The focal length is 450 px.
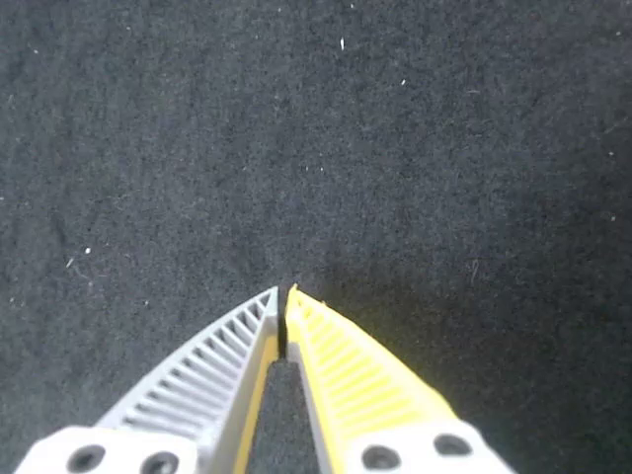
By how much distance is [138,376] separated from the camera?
15.0 cm

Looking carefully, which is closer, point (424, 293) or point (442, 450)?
point (442, 450)

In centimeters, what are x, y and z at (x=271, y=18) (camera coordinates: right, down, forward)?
(-1.2, -7.6, 16.1)

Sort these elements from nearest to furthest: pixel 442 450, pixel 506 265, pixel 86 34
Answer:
1. pixel 442 450
2. pixel 506 265
3. pixel 86 34

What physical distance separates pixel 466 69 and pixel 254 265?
9.4cm

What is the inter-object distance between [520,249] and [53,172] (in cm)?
16.4

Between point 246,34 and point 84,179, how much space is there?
7.9 centimetres

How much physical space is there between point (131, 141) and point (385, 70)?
93mm

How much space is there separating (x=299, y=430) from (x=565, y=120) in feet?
0.412

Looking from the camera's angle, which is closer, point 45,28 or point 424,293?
point 424,293

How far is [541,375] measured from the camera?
130mm

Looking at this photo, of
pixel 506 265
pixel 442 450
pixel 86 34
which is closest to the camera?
pixel 442 450

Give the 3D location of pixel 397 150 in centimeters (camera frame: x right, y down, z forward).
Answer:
(3.0, -2.6, 14.6)

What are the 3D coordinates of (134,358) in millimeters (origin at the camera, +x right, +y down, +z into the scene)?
(-57, 43, 152)

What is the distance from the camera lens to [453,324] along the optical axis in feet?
0.446

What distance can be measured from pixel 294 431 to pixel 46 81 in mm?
158

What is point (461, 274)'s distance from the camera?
138 mm

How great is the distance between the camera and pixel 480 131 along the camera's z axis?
0.142 m

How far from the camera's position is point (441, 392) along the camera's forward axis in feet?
0.440

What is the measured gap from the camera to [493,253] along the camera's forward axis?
0.137m

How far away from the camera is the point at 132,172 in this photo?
0.162 meters

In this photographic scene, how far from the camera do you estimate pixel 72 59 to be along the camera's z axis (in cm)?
17.3

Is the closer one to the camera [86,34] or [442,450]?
[442,450]
